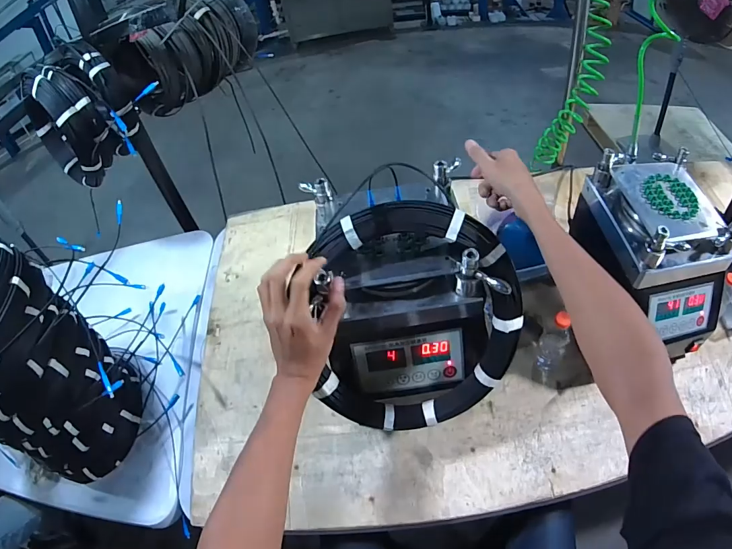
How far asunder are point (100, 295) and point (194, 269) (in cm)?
29.2

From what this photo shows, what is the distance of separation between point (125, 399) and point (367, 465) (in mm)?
476

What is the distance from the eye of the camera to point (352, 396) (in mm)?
568

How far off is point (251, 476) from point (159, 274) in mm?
773

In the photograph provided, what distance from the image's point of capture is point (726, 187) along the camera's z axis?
2.703 feet

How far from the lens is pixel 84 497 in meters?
0.633

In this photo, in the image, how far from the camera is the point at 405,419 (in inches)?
21.45

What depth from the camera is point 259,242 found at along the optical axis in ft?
3.100

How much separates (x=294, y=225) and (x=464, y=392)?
23.47 inches

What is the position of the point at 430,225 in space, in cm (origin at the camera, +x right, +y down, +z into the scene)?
(7.4, -5.7, 47.4)

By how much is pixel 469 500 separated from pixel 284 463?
323 millimetres

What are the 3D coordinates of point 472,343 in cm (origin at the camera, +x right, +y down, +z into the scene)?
(15.9, 10.3, 59.9)

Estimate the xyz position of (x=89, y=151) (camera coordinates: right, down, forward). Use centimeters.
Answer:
(-54.4, -24.2, 65.4)

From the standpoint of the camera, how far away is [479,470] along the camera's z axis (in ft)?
1.914

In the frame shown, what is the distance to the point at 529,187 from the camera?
474 mm

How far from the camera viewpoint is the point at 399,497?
1.907ft

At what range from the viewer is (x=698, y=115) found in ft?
6.806

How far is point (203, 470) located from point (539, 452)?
57.5cm
